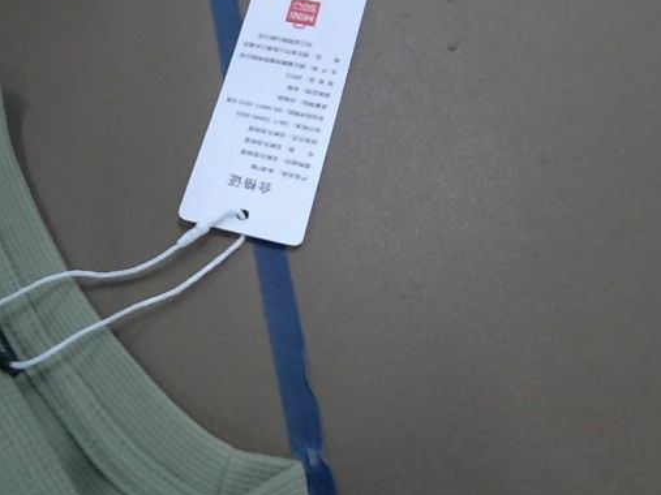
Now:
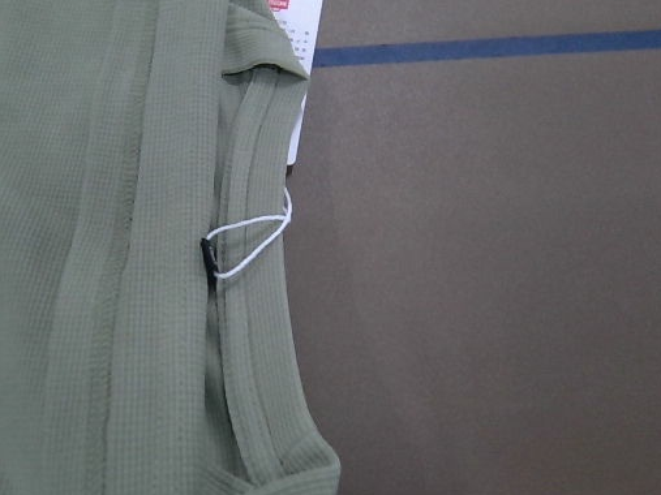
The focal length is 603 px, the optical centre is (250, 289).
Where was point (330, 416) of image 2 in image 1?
out of view
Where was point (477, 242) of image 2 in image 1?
out of view
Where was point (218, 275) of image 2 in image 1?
moved
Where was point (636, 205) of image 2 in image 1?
out of view
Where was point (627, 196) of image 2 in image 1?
out of view
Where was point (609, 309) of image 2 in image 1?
out of view
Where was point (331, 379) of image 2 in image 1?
out of view
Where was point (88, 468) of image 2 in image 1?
out of view
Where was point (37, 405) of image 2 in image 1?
out of view
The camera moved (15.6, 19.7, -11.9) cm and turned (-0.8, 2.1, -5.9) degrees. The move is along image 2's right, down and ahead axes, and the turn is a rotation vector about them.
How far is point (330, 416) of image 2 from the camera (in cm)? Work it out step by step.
Match in image 1: out of view, so can't triangulate
Estimated depth ≈ 22.1 cm
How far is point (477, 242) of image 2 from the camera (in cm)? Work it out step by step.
Match in image 1: out of view, so can't triangulate
Estimated depth ≈ 24.2 cm
